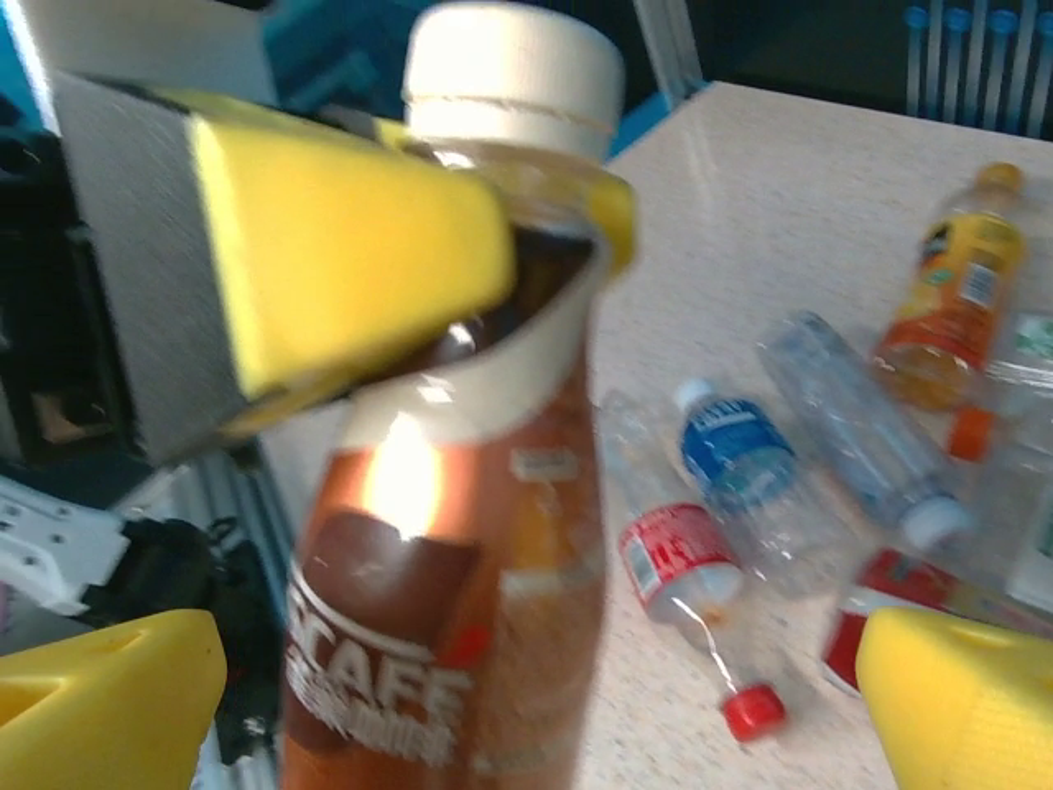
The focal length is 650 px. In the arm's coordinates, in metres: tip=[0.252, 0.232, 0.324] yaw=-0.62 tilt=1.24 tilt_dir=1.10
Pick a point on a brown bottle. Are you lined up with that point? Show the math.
Brown bottle: at (446, 576)
Spot straight below the gripper: (556, 658)
Error right in the image: about -0.011 m
Error up in the image: about 0.007 m
Image right, in the arm's axes = (cos(yaw), sin(yaw)) = (cos(-0.62), sin(-0.62)) = (0.814, -0.581)
Image up, in the arm's axes = (-sin(yaw), cos(yaw)) = (0.581, 0.814)
Move = error right * image right + error up * image up = -0.011 * (0.814, -0.581) + 0.007 * (0.581, 0.814) = (-0.005, 0.012) m
Goal = tip + move = (0.252, 0.232) + (-0.005, 0.012) = (0.247, 0.244) m
Distance to move = sqrt((-0.005)^2 + 0.012^2) = 0.013 m
Lined up (within 0.02 m)? 0.013 < 0.02, so yes
